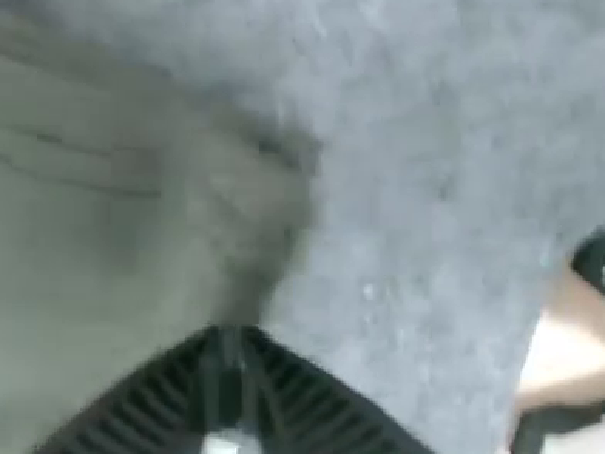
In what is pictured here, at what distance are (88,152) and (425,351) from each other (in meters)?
0.09

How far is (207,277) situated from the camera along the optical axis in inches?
6.09

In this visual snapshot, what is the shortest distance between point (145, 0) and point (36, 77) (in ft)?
0.09

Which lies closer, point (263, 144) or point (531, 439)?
point (263, 144)

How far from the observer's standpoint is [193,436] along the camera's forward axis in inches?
4.21

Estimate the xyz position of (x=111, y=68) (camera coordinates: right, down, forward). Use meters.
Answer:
(-0.039, -0.033, 0.143)

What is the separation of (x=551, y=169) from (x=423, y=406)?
67mm

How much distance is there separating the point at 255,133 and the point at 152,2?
34 millimetres

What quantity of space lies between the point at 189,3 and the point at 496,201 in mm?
80

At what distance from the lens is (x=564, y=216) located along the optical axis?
0.526 ft

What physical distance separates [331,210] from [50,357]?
0.07m

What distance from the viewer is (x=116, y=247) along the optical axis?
15.1 cm

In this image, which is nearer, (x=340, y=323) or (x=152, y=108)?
(x=152, y=108)

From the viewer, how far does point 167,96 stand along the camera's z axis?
5.70 inches

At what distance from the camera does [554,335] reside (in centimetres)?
17.4

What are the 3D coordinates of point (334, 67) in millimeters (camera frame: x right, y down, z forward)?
(7, -34, 149)

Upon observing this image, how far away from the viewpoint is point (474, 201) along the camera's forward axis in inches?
6.27

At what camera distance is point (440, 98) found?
0.496 feet

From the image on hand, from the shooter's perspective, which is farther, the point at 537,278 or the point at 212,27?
the point at 537,278

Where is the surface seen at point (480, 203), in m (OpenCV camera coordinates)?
(0.040, -0.005, 0.159)

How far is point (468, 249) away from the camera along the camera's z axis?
0.536ft
